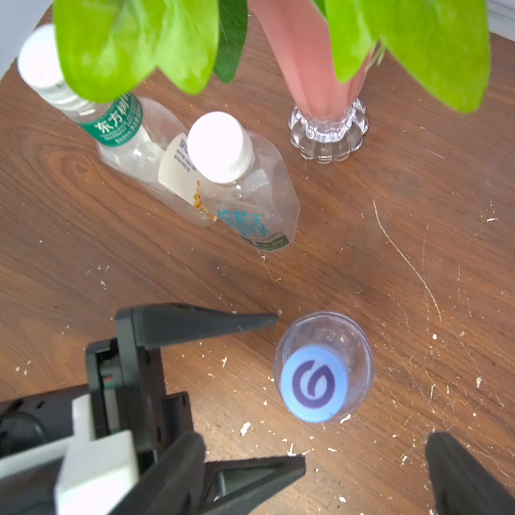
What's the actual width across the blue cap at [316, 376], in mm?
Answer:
It measures about 32 millimetres.
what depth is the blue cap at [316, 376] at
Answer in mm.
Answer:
It's about 149 millimetres away.
